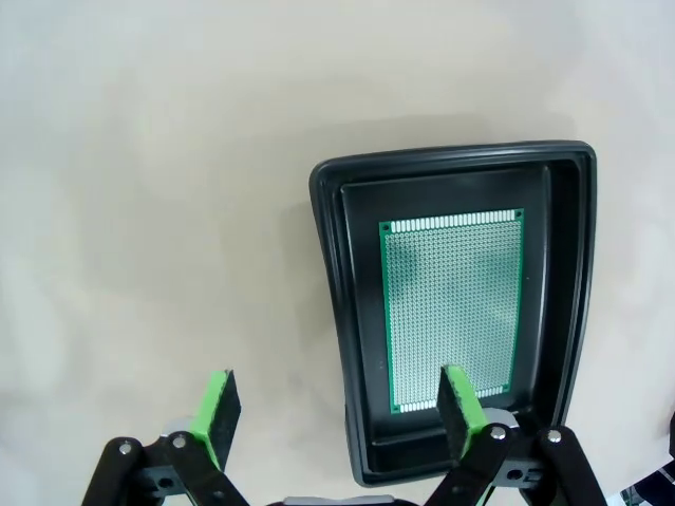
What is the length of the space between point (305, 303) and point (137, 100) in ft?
0.453

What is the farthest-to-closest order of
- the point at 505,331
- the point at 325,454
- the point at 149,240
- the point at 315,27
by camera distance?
the point at 325,454, the point at 505,331, the point at 149,240, the point at 315,27

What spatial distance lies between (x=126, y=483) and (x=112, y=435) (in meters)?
0.188

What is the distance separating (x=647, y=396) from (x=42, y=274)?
0.483 meters

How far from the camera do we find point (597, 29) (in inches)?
6.39

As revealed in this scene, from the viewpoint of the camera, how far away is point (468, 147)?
0.496 feet

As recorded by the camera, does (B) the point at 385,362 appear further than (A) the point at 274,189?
Yes

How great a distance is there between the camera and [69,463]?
0.229 meters

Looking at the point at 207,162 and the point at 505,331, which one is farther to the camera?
the point at 505,331

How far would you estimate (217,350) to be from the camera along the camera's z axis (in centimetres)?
20.3

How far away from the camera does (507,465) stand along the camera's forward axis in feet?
0.280

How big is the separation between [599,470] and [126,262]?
0.440 m

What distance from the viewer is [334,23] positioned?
0.526 feet

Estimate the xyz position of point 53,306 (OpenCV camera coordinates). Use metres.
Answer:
(-0.178, 0.033, 0.190)

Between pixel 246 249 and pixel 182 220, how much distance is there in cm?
3.7

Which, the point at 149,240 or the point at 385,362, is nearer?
the point at 149,240

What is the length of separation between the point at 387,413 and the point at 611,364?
0.588 ft

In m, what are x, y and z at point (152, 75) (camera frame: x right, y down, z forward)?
(-0.092, -0.089, 0.161)

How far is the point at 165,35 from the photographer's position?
0.155 metres

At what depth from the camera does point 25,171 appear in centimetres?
16.7

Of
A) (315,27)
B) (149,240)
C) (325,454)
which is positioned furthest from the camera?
(325,454)

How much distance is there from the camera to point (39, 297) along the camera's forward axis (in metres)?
0.188

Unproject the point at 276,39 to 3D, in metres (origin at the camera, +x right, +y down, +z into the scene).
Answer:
(-0.029, -0.102, 0.161)
